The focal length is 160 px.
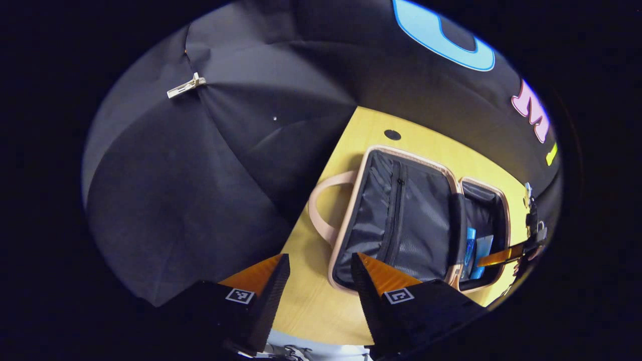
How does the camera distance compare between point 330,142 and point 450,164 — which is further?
point 330,142

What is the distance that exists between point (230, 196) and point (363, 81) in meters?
0.557

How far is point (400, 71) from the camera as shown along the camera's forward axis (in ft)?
0.935

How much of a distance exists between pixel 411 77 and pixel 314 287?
608 millimetres

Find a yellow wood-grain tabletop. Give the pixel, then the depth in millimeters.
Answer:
[311,301], 228 millimeters

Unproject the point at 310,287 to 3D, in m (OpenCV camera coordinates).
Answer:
(-0.019, 0.224, 0.245)

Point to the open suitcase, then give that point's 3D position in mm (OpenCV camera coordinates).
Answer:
(401,220), at (148, 78, 258)

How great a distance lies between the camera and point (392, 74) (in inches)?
12.06

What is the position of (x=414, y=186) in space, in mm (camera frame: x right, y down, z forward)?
(196, 7, 295)

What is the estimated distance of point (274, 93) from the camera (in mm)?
376

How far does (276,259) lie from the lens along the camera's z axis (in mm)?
123

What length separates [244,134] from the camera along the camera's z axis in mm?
414

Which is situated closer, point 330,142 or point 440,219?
point 440,219

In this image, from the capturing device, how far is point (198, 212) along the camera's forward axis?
1.134ft

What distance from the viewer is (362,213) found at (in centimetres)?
26.2

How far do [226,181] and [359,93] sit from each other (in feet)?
1.688

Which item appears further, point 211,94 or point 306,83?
point 306,83

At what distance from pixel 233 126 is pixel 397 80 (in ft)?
1.581

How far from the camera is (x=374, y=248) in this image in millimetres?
233
